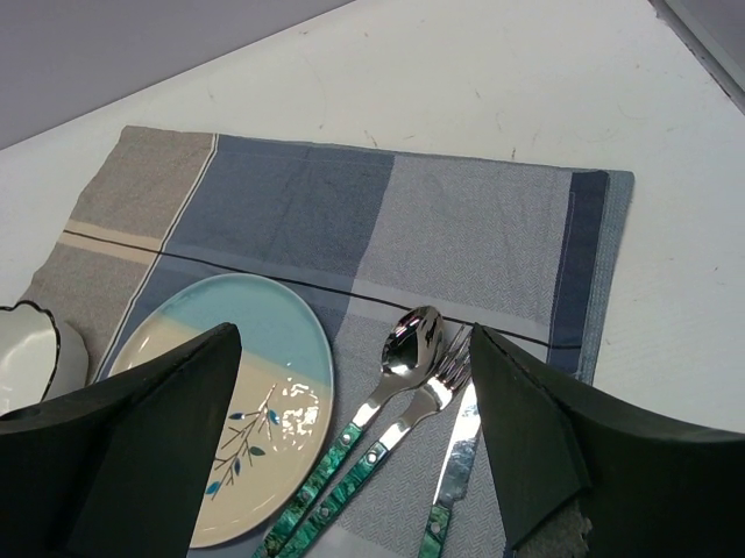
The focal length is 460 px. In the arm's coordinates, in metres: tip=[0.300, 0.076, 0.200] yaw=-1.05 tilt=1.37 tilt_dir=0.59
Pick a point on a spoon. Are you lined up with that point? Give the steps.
Spoon: pixel (412, 349)
Where the gripper would land, going straight down: (444, 428)
Gap right in the image ≈ -0.015 m
Gap up in the image ≈ 0.051 m
Image right, in the arm's axes = (cos(yaw), sin(yaw)) = (cos(-1.05), sin(-1.05)) = (0.498, -0.867)
Image up, in the arm's axes = (-sin(yaw), cos(yaw)) = (0.867, 0.498)
Move = gap right * image right + gap up * image up = -0.015 * (0.498, -0.867) + 0.051 * (0.867, 0.498) = (0.037, 0.038) m
Goal = tip + move = (0.300, 0.076) + (0.037, 0.038) = (0.337, 0.114) m
Distance to move = sqrt(0.037^2 + 0.038^2) = 0.053 m
Lined up (within 0.02 m)? 0.053 >= 0.02, so no
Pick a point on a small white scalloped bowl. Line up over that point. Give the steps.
Small white scalloped bowl: pixel (42, 351)
Where the gripper would land, going straight down: (444, 428)
Gap right in the image ≈ -0.374 m
Gap up in the image ≈ 0.083 m
Image right, in the arm's axes = (cos(yaw), sin(yaw)) = (cos(-1.05), sin(-1.05)) = (0.498, -0.867)
Image up, in the arm's axes = (-sin(yaw), cos(yaw)) = (0.867, 0.498)
Move = gap right * image right + gap up * image up = -0.374 * (0.498, -0.867) + 0.083 * (0.867, 0.498) = (-0.114, 0.366) m
Goal = tip + move = (0.300, 0.076) + (-0.114, 0.366) = (0.186, 0.442) m
Distance to move = sqrt((-0.114)^2 + 0.366^2) = 0.383 m
Lined up before the move (within 0.02 m)? 0.383 >= 0.02, so no
